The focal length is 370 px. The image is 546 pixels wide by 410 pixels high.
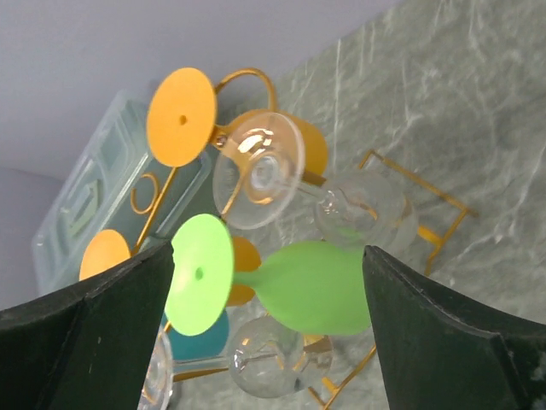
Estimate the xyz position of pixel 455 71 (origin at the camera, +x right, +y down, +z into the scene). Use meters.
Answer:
(0.248, -0.182, 0.494)

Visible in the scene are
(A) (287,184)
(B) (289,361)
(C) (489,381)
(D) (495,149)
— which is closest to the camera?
(C) (489,381)

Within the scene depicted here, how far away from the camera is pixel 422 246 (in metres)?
0.481

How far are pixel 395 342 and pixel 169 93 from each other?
256mm

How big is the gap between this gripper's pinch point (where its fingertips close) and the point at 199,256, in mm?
103

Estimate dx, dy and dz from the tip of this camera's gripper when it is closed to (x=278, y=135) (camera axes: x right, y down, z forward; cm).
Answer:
(0.6, -5.8, 6.1)

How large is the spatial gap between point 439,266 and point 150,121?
38.0cm

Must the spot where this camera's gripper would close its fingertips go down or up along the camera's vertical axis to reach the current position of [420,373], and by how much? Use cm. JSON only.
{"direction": "down", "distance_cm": 2.2}

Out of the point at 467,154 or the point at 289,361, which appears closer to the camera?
the point at 289,361

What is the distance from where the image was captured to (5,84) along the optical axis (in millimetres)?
644

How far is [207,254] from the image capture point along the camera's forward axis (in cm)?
23.4

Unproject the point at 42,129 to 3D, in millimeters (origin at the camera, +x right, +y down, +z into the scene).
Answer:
(-485, -159, 780)

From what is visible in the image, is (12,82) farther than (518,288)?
Yes

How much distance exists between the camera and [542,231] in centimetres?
40.2

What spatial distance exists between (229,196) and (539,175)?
377 mm

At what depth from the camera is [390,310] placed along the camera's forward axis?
10.9cm

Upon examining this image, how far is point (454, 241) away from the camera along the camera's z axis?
18.03 inches

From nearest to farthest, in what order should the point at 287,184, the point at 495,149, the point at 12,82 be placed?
the point at 287,184 → the point at 495,149 → the point at 12,82

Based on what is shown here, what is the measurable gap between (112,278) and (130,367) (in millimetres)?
28

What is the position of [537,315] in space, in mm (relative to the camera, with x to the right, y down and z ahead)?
(287, 120, 392)

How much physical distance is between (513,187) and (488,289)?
124mm

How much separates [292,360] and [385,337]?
0.213 m

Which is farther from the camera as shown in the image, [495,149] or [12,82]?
[12,82]

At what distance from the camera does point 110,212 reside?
600 mm

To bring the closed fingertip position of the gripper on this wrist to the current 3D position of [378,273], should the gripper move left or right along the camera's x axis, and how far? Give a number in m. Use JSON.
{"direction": "right", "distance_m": 0.037}

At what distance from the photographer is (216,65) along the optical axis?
0.660m

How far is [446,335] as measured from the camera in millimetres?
72
